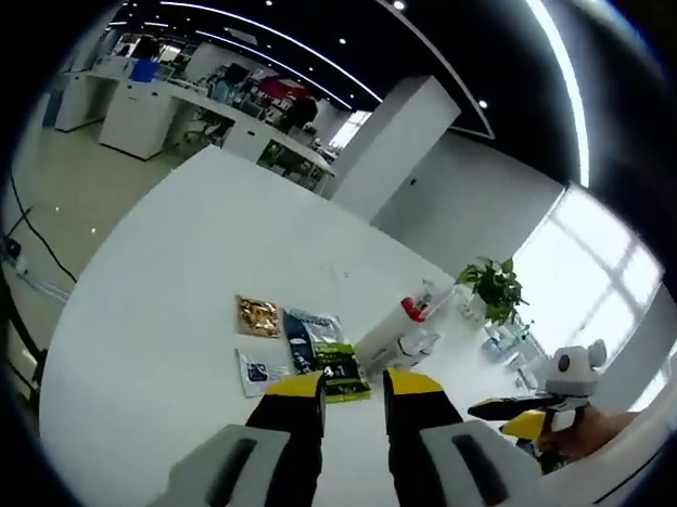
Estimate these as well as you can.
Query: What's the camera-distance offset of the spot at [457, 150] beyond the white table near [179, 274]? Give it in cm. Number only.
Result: 266.7
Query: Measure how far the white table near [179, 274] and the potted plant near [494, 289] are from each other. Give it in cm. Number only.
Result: 114.6
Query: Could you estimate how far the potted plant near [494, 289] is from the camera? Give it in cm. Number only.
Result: 88.8
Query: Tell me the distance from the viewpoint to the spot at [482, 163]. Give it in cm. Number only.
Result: 255.1
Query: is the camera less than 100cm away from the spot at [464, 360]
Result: yes
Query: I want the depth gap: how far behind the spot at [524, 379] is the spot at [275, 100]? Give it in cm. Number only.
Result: 259.4
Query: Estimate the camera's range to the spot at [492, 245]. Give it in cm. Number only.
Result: 220.7
